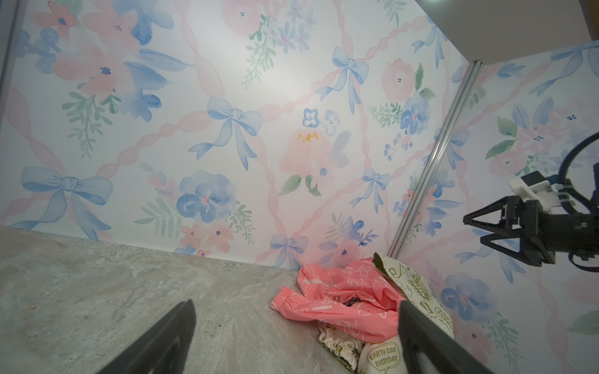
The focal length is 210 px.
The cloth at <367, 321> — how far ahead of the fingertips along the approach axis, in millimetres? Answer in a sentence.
The fingertips would come level with the cloth at <367, 321> after a forward move of 198 mm.
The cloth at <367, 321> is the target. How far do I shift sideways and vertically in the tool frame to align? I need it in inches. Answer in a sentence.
The alignment correction needed for the cloth at <367, 321> in gripper coordinates is 5.7 in right and 12.1 in down.
